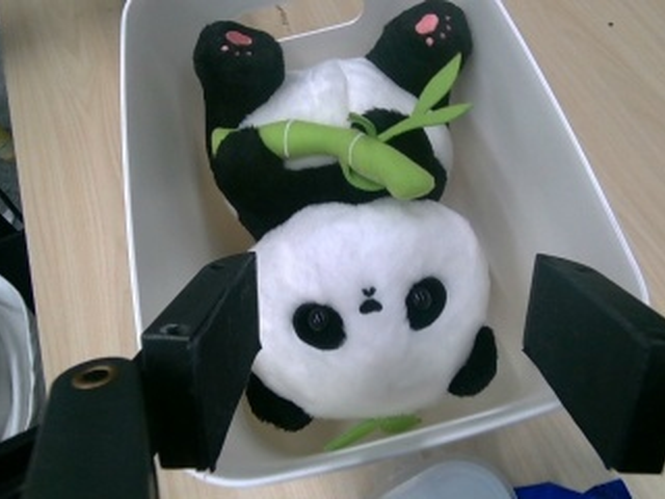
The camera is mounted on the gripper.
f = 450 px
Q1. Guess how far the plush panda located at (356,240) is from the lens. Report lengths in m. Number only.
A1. 0.204

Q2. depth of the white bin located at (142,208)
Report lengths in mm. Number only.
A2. 200

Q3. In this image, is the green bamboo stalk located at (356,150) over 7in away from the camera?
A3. Yes.

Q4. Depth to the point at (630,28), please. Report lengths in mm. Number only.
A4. 387

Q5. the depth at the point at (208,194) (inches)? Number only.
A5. 11.4

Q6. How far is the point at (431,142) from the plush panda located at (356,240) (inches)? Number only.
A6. 3.0

